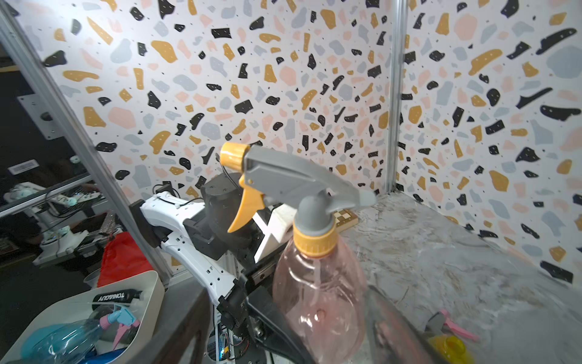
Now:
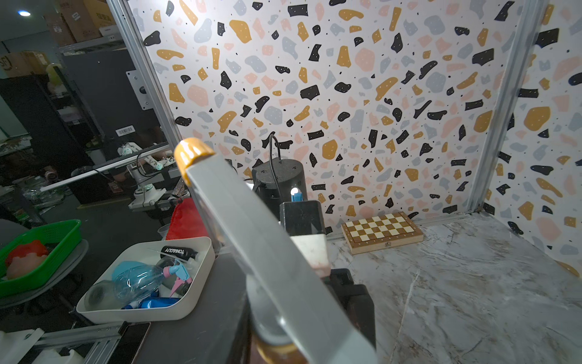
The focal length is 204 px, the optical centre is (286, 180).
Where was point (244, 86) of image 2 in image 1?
[175, 104]
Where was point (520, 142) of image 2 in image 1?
[409, 133]
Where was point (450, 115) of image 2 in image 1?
[360, 117]
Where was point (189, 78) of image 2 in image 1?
[109, 100]
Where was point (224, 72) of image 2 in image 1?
[150, 92]
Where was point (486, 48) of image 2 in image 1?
[375, 65]
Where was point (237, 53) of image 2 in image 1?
[163, 73]
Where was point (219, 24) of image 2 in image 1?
[139, 44]
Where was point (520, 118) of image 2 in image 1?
[405, 115]
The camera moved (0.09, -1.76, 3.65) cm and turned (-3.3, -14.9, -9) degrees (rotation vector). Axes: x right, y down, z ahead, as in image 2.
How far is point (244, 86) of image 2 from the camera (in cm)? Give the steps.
Match in image 1: (175, 104)
Lens distortion: small, but non-square pixels can throw off triangulation
Depth ~ 60.4 cm
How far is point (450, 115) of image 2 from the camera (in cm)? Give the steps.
Match in image 1: (360, 117)
Lens distortion: small
With the camera's turn undone = (360, 117) rotated by (3.3, 14.9, 9) degrees = (443, 112)
Shift in x = 443 - 450 = -7 px, too small to triangulate
Depth ~ 65.5 cm
